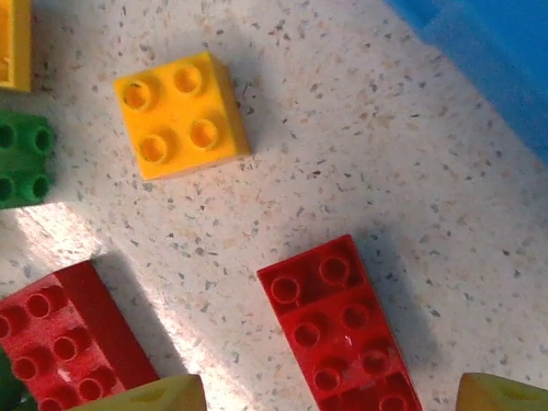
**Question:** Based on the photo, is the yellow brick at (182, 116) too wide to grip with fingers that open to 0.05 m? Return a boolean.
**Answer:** False

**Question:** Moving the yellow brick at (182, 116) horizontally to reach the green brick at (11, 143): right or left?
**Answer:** left

